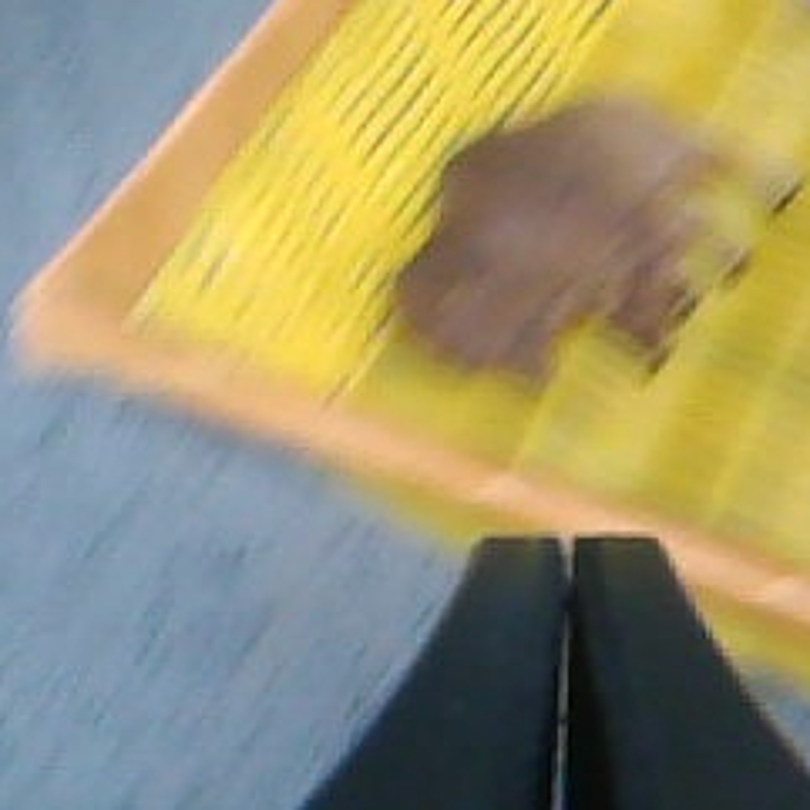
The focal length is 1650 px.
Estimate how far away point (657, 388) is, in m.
0.337
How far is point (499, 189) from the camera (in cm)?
33.5
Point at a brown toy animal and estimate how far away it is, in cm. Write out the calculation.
Pixel: (573, 223)
Endpoints: (444, 179), (695, 308)
Apparent size = sqrt((695 - 444)^2 + (308 - 179)^2) = 282 px
Physical size: about 5.8 cm
Depth = focal length * physical size / apparent size = 1650 * 5.8 / 282 = 33.9 cm
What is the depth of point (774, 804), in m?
0.079
